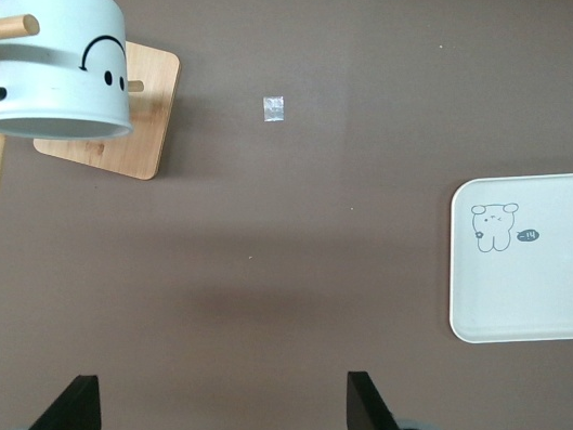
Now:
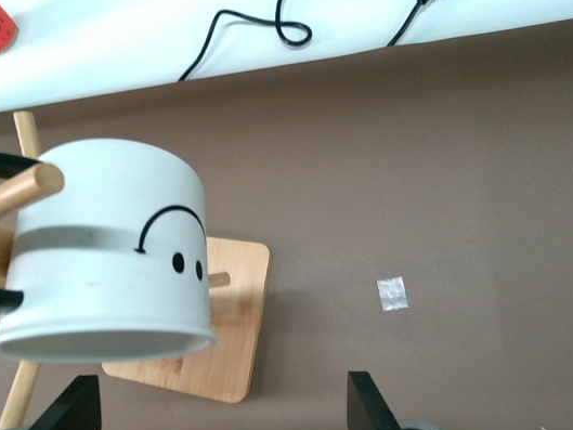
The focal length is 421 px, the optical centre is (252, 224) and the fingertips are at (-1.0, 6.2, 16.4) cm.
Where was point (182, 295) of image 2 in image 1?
[111, 100]
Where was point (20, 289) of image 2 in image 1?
[2, 86]
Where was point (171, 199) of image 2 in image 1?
[102, 31]
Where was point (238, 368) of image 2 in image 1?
[149, 155]
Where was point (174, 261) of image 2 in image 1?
[105, 77]
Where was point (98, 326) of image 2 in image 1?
[59, 115]
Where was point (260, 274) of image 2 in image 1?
[170, 80]
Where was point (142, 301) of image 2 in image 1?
[86, 102]
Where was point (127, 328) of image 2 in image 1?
[78, 118]
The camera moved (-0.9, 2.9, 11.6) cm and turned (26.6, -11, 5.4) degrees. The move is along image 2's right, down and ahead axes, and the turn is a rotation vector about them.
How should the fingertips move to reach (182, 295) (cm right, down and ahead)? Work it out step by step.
In image 1: (111, 100)
Lens distortion: small, but the shift is too small to rely on once the turn is undone
Depth ≈ 17.1 cm
Right of the camera = (x - centre x) · depth / focal length = (182 - 252) · 17.1 / 421 = -2.8 cm
Down from the camera = (y - centre y) · depth / focal length = (295 - 224) · 17.1 / 421 = 2.9 cm
From the fingertips = (right, down, depth) - fingertips = (-2.8, 2.9, 17.1) - (-1.0, 6.2, 16.4) = (-1.8, -3.3, 0.7) cm
Would the fingertips close on that exact spot? no
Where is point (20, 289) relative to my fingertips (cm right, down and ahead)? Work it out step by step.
In image 1: (2, 86)
Lens distortion: small
Corrected for the turn = (2, 86) rotated by (-26.6, 11, -5.4) degrees = (105, 308)
Disparity in x = 105 - 20 = 85 px
Pixels from centre = 105 - 252 = -147 px
Depth = (focal length · move right - pixels from centre · move ahead) / disparity = (421 · (-0.9) - (-147) · 11.6) / 85 = (-378.9 - (-1705.2)) / 85 = 1326.3 / 85 = 15.6 cm
Right of the camera = (x - centre x) · depth / focal length = (20 - 252) · 15.6 / 421 = -8.6 cm
Down from the camera = (y - centre y) · depth / focal length = (289 - 224) · 15.6 / 421 = 2.4 cm
From the fingertips = (right, down, depth) - fingertips = (-8.6, 2.4, 15.6) - (-1.0, 6.2, 16.4) = (-7.6, -3.8, -0.8) cm
Would the fingertips close on that exact spot? no
